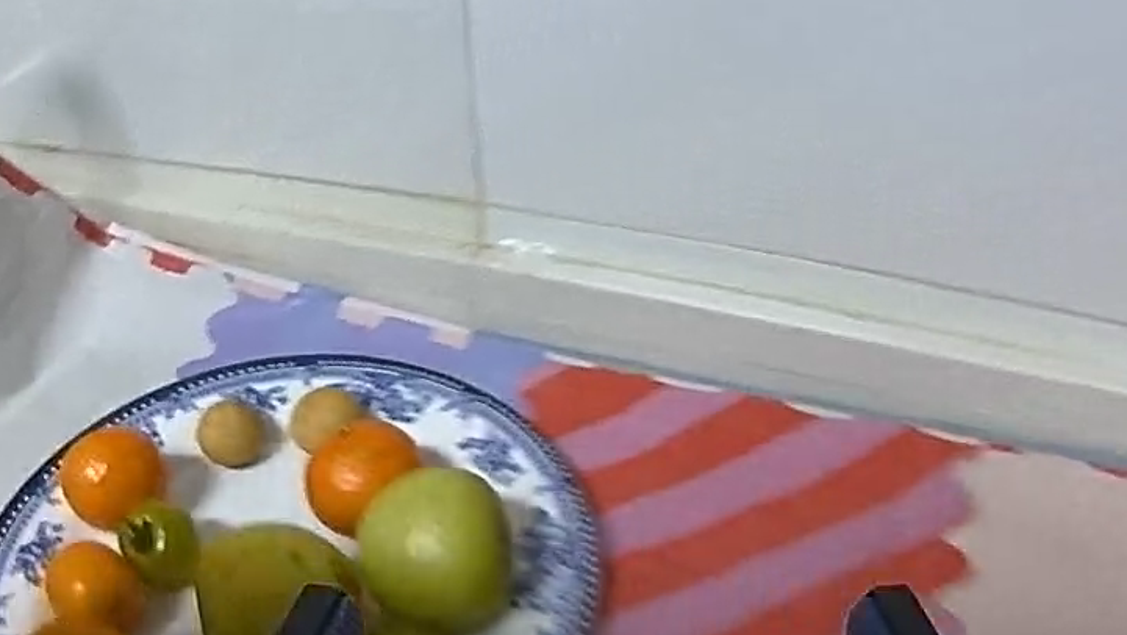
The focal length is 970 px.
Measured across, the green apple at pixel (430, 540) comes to 4.4 centimeters.
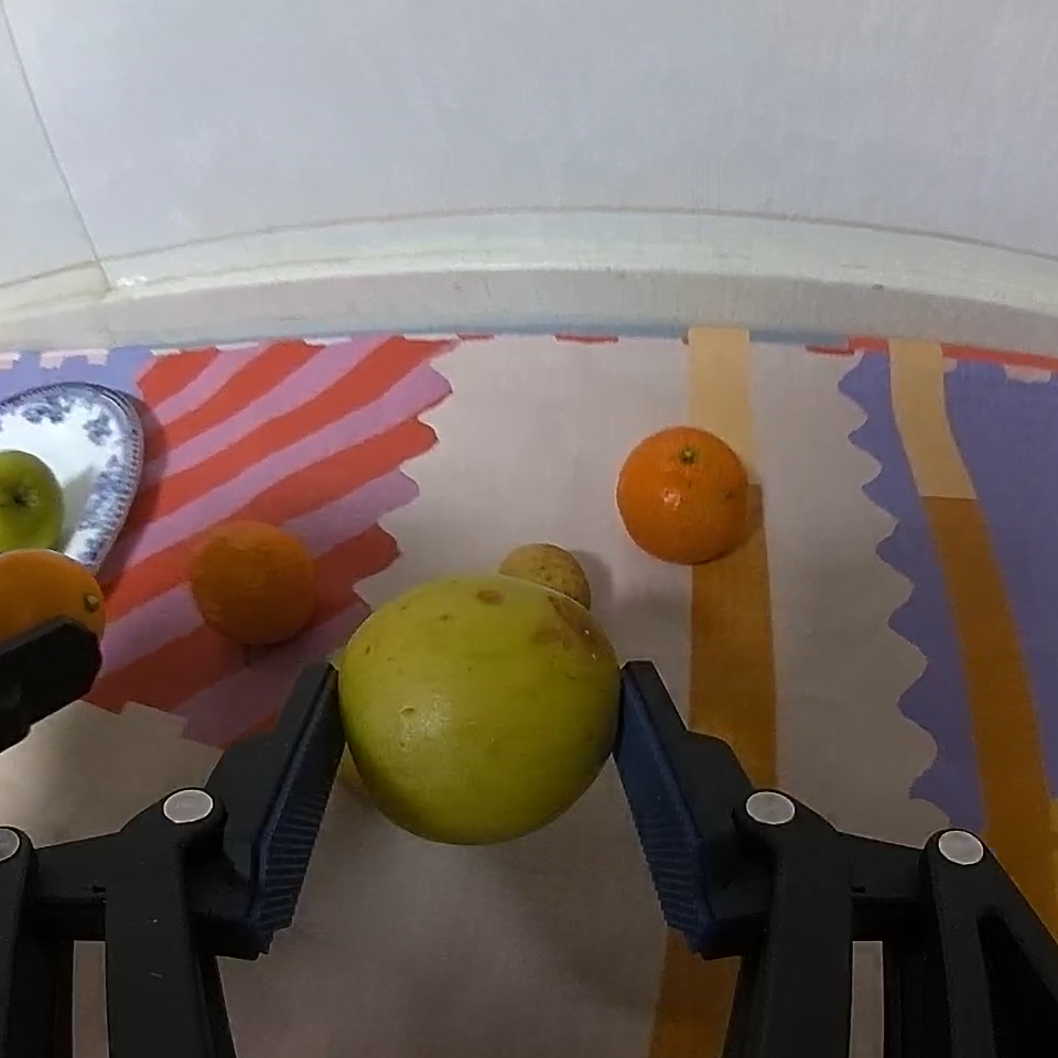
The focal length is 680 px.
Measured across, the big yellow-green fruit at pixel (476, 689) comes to 4.5 centimeters.
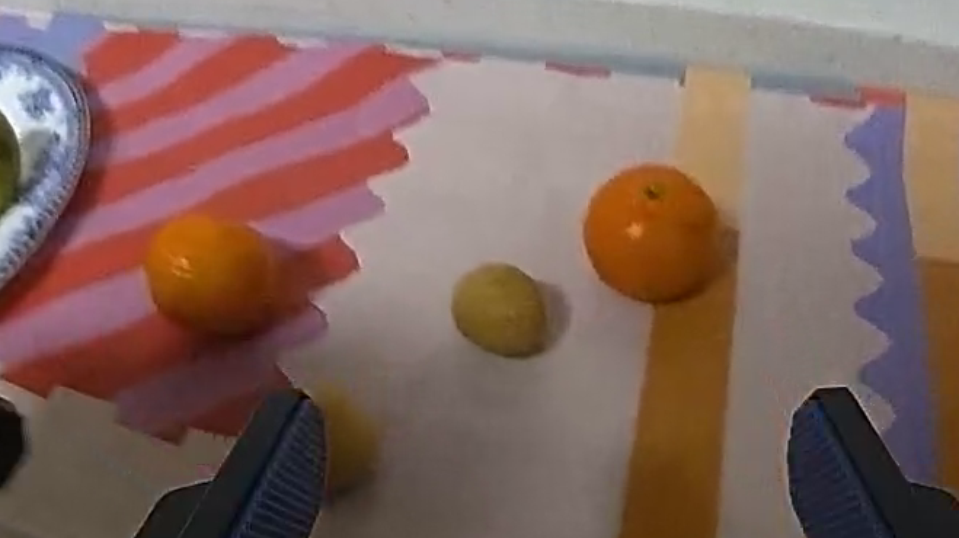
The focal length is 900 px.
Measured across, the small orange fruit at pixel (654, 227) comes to 4.1 centimeters.
